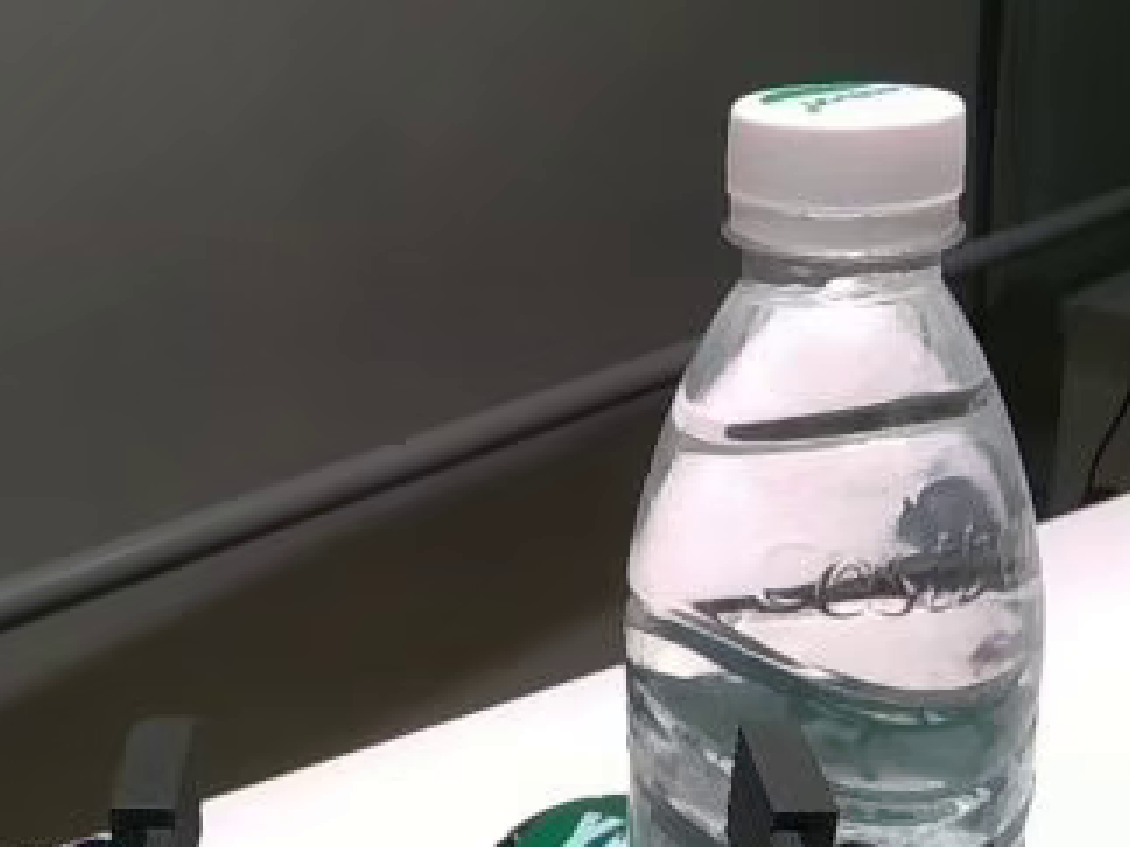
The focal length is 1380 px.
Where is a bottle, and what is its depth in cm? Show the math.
Position in the image: (830, 561)
Edges: (627, 570), (1040, 570)
Apparent span = 1040 - 627 = 413 px
Actual span ≈ 5.9 cm
Depth = focal length * actual span / apparent span = 1380 * 5.9 / 413 = 19.7 cm
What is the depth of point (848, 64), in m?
1.143
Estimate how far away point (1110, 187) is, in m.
1.410
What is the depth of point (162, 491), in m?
0.891
